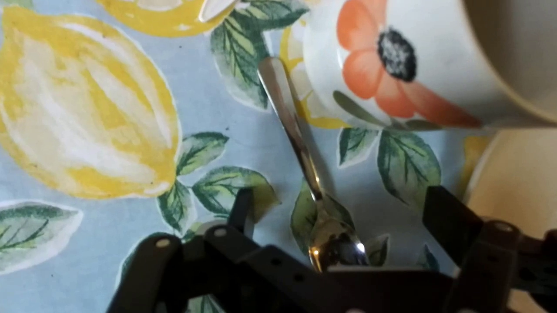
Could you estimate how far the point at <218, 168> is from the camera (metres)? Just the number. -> 0.154
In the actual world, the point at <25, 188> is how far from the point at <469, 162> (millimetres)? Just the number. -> 226
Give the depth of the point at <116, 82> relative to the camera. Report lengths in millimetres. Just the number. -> 140
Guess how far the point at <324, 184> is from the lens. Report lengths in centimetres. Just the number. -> 16.8
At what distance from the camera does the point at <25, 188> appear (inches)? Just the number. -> 5.3
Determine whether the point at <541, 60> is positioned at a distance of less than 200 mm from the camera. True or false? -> True
